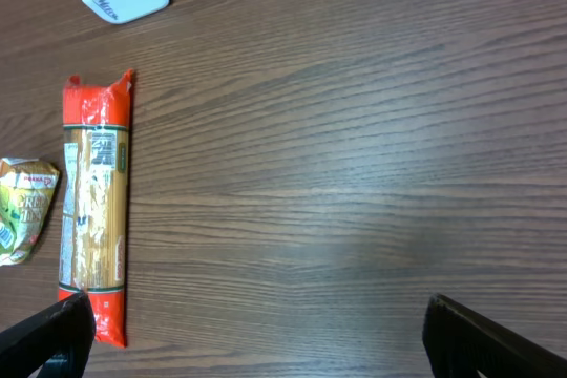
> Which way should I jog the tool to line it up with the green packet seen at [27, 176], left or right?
left
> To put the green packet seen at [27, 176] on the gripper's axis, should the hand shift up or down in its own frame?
down
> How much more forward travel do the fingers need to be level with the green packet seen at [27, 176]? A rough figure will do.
29 centimeters
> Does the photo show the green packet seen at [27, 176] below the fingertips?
no
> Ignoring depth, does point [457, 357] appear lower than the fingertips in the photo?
yes
